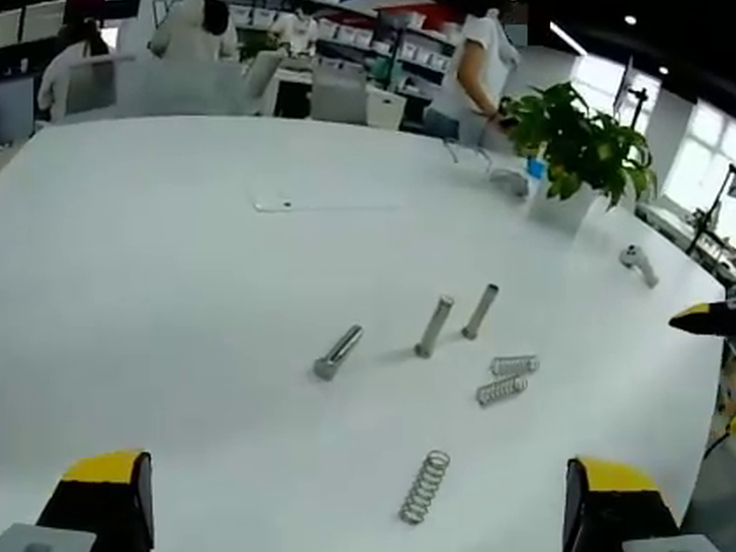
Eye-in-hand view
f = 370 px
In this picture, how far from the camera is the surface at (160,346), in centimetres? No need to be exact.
24 centimetres
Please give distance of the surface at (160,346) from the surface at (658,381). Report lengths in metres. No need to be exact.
0.56 metres
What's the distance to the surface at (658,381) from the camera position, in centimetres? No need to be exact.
37 centimetres
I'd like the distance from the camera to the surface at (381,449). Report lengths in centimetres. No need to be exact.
22 centimetres
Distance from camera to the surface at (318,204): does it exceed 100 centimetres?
No
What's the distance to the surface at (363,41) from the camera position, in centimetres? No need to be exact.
509 centimetres
